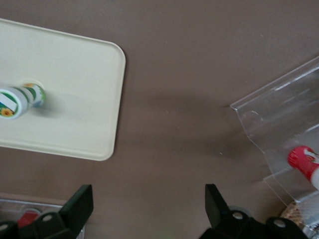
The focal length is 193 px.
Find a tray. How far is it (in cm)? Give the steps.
Position in the image: (80, 95)
Edges: (47, 153), (64, 32)
Span in pixels = √((64 − 47)² + (153 − 32)²) = 122 px
Real span ≈ 27.4 cm
Distance from the camera = focal length × real span ÷ span in pixels = 193 × 27.4 ÷ 122 = 43.3 cm
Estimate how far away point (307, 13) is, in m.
0.385
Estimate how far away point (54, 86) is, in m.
0.404
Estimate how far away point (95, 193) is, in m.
0.498
